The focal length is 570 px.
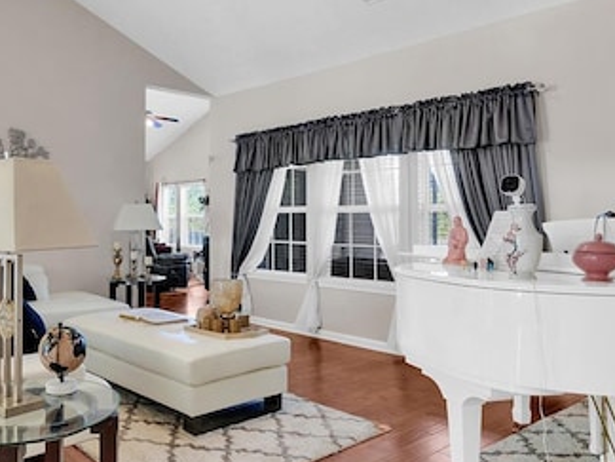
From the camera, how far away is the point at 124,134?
19.5ft

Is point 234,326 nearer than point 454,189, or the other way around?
point 234,326

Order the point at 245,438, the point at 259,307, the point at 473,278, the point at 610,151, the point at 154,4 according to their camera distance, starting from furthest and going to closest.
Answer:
the point at 259,307 → the point at 154,4 → the point at 610,151 → the point at 245,438 → the point at 473,278

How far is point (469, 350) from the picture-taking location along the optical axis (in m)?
2.10

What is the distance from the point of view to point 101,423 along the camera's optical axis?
1.72 meters

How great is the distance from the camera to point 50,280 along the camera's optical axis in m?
5.41

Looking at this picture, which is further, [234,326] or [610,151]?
[610,151]

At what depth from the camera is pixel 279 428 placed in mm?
3365

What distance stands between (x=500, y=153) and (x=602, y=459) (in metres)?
2.29

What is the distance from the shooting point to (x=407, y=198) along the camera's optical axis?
5414mm

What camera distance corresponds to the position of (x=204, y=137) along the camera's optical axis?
10748 mm

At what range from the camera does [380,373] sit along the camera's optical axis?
4736mm

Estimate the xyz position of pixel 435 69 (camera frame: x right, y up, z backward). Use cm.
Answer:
(103, 137, -509)

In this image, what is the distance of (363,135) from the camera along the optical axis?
5.44 m

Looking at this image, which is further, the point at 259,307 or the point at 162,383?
the point at 259,307

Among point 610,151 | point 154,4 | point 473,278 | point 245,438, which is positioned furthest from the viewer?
point 154,4

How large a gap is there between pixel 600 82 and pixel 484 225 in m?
1.23

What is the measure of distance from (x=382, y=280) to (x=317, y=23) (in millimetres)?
2443

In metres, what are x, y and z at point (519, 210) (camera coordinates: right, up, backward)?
(0.76, 0.08, -2.35)

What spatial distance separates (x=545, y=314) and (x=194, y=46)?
4882mm

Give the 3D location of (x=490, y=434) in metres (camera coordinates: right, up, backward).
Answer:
(1.00, -1.16, -3.59)

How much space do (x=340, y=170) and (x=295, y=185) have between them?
650 millimetres

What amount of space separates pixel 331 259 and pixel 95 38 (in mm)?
3378
